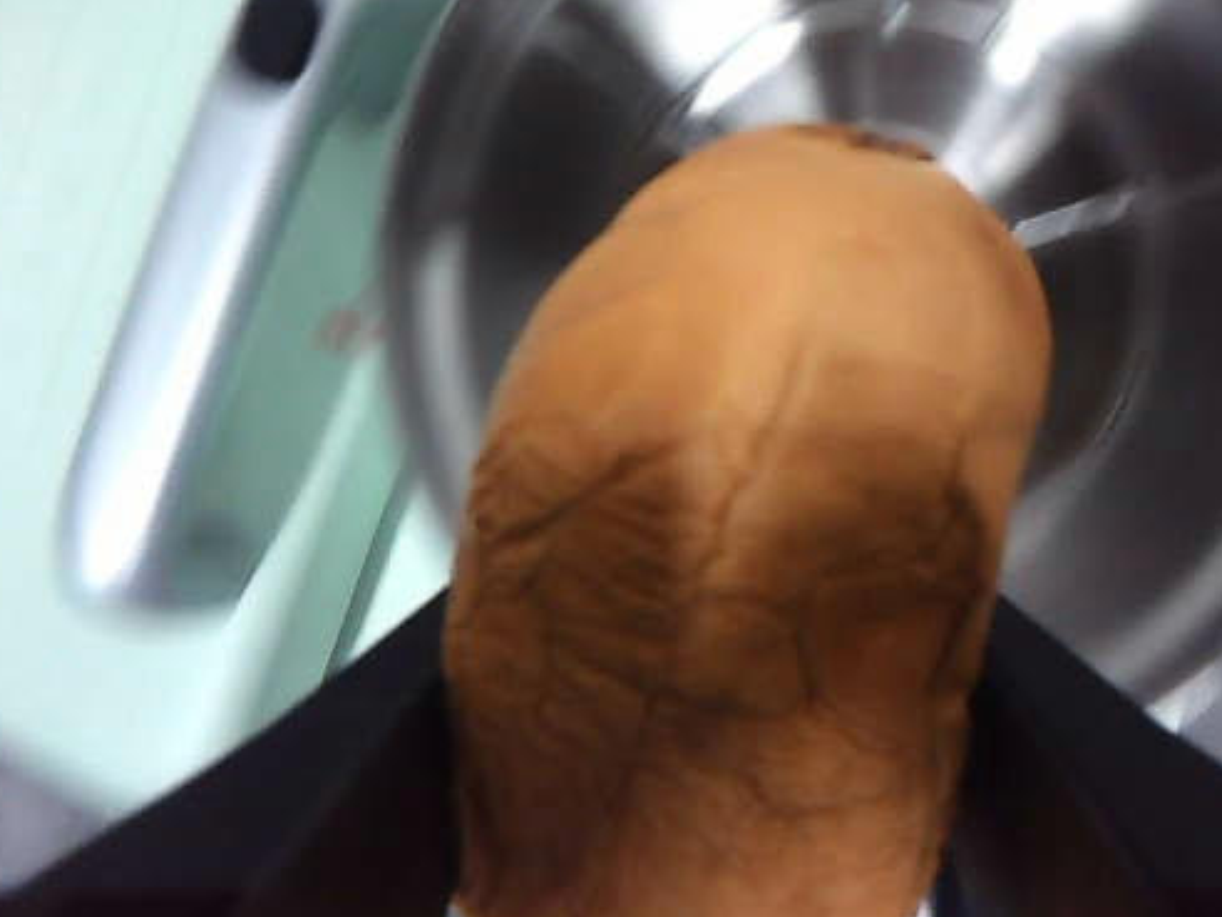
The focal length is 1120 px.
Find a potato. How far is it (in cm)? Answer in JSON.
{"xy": [741, 545], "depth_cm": 8.3}
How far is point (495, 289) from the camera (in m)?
0.191
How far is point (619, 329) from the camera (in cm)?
8.9
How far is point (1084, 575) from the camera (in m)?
0.179
